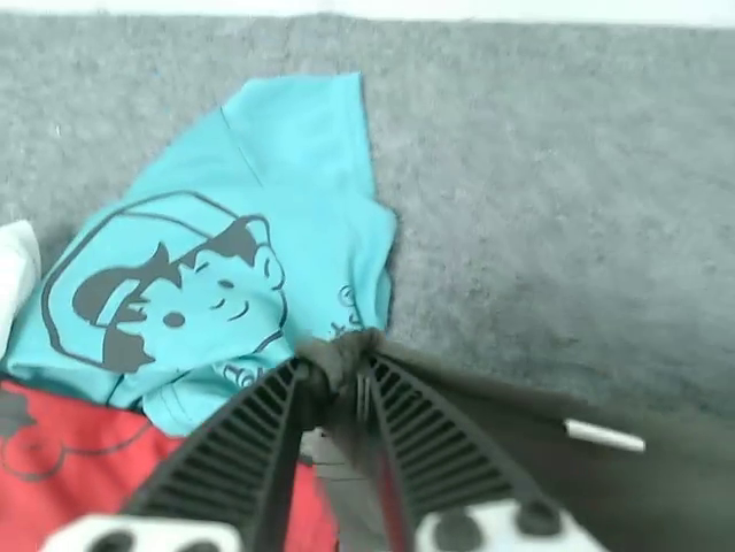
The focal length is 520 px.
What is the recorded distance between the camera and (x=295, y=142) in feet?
1.107

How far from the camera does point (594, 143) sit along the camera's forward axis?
1.080ft

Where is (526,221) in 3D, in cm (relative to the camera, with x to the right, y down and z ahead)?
(10.4, -3.1, 31.9)

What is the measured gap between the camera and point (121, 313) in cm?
27.1

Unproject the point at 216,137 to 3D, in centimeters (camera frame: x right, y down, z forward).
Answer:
(-9.0, -8.7, 34.1)

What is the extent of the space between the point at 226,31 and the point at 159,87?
6.0 centimetres

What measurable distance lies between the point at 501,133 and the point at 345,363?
25.1 centimetres

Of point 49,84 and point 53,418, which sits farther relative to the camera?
point 49,84

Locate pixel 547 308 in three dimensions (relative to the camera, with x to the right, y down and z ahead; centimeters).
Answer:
(11.1, 2.1, 30.6)

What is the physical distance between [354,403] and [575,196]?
24.5 cm

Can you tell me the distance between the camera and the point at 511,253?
313 mm

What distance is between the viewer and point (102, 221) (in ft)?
0.985

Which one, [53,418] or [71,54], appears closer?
[53,418]

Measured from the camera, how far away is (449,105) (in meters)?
0.342

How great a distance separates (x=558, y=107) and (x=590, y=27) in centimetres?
6.6

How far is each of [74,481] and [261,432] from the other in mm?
194

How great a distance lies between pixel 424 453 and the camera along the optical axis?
0.093 m

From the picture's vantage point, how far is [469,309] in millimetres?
307

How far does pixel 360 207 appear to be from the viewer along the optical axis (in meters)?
0.314

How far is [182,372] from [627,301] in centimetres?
24.9
